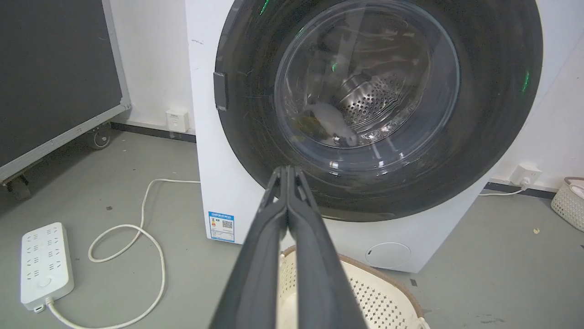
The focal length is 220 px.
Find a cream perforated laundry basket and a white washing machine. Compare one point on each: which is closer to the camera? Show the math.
Cream perforated laundry basket: at (388, 303), depth ≈ 47.3 cm
White washing machine: at (374, 92), depth ≈ 41.1 cm
Comparison: 41.1 < 47.3
Closer: white washing machine
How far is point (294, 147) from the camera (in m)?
0.459
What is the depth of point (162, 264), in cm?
58.5
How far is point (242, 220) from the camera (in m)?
0.578
